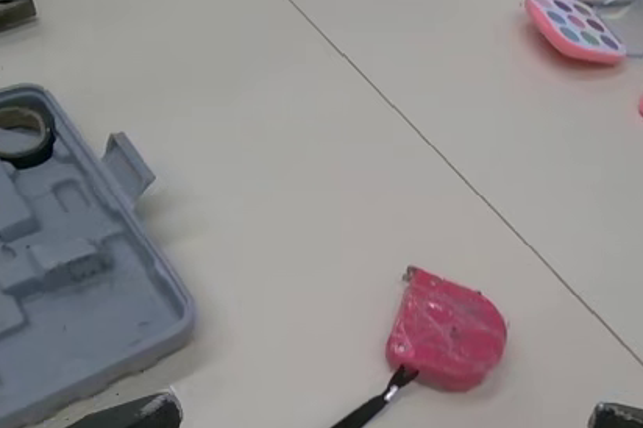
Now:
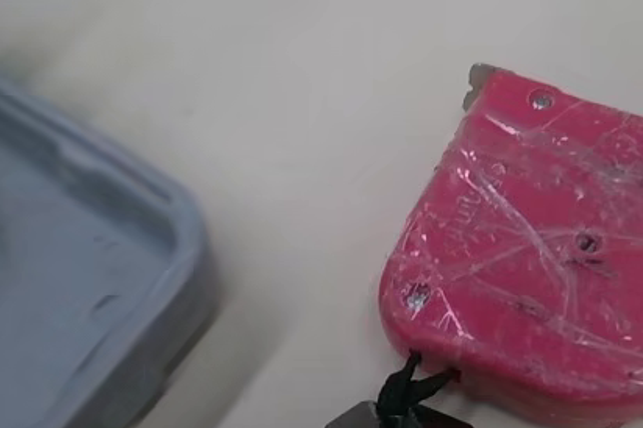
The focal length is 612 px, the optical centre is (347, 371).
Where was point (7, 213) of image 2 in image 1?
[121, 274]
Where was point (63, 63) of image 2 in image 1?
[165, 214]
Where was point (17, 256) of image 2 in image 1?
[119, 293]
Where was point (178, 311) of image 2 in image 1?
[172, 339]
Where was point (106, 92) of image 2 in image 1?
[178, 236]
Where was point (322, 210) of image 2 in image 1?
[242, 322]
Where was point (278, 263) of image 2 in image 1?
[216, 336]
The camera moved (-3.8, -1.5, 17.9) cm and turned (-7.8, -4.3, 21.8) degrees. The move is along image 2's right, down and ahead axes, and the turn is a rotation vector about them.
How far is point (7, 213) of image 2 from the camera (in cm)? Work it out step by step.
Match in image 1: (121, 274)
Lens distortion: small
With the camera's turn undone = (121, 274) rotated by (7.8, 4.3, -21.8) degrees = (132, 275)
Disparity in x = 132 - 7 = 125 px
Pixels from centre = 132 - 347 = -215 px
Depth = (focal length * move right - pixels from centre * move ahead) / disparity = (612 * (-3.8) - (-215) * 17.9) / 125 = (-2325.6 - (-3848.5)) / 125 = 1522.9 / 125 = 12.2 cm
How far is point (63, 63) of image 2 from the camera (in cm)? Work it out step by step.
Match in image 1: (165, 214)
Lens distortion: small
With the camera's turn undone = (165, 214) rotated by (7.8, 4.3, -21.8) degrees = (146, 201)
Disparity in y = 201 - 63 = 138 px
Pixels from centre = 201 - 371 = -170 px
Depth = (focal length * move down - pixels from centre * move ahead) / disparity = (612 * (-1.5) - (-170) * 17.9) / 138 = (-918 - (-3043)) / 138 = 2125 / 138 = 15.4 cm
